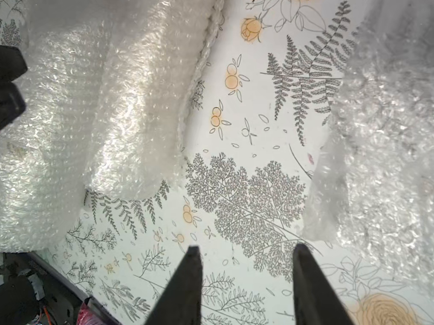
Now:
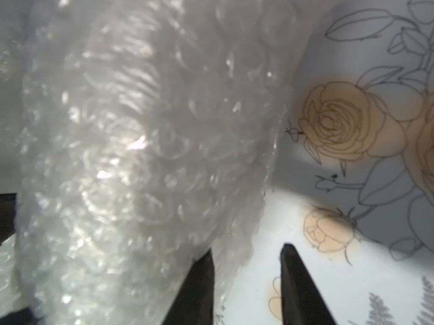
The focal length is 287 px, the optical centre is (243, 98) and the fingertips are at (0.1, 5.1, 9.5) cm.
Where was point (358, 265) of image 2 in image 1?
[263, 41]
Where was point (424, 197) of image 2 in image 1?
out of view
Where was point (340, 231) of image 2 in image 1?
[256, 26]
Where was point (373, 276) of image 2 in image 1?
[269, 43]
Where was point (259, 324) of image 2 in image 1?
[220, 97]
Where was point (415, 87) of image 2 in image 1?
out of view
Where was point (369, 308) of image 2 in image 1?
[268, 61]
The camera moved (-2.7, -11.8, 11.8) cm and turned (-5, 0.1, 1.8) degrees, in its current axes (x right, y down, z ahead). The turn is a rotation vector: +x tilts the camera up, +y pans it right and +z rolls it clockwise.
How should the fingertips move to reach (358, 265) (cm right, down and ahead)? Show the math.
Match in image 1: (263, 41)
Lens distortion: small
With the camera's turn undone = (263, 41) rotated by (5, -0.1, -1.8) degrees = (261, 14)
Parallax in y = 14 - 265 = -251 px
Pixels from centre = 14 - 98 = -84 px
Depth = (focal length * move down - pixels from centre * move ahead) / parallax = (287 * (-11.8) - (-84) * 11.8) / (-251) = (-3386.6 - (-991.2)) / (-251) = -2395.4 / (-251) = 9.5 cm
Right of the camera ≈ 3.8 cm
Down from the camera ≈ 5.2 cm
Offset = (right, down, depth) - fingertips = (3.8, 5.2, 9.5) - (0.1, 5.1, 9.5) = (3.7, 0.1, 0.0) cm
Between the fingers? maybe
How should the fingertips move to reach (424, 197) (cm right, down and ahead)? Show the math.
Match in image 1: out of view, so can't triangulate
Depth ≈ 8.9 cm
Right of the camera ≈ 5.6 cm
Down from the camera ≈ 2.9 cm
Offset = (right, down, depth) - fingertips = (5.6, 2.9, 8.9) - (0.1, 5.1, 9.5) = (5.5, -2.2, -0.6) cm
Between the fingers? no
